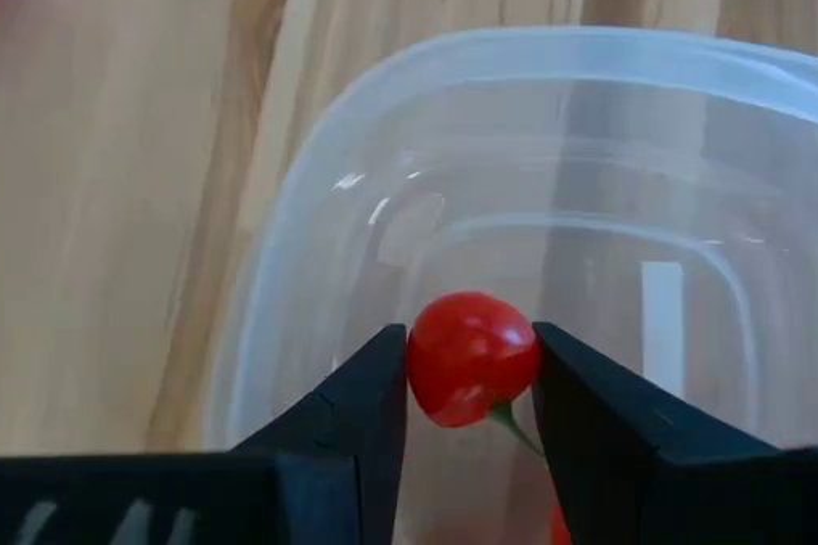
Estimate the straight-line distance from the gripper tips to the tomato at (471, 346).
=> 14 millimetres away.
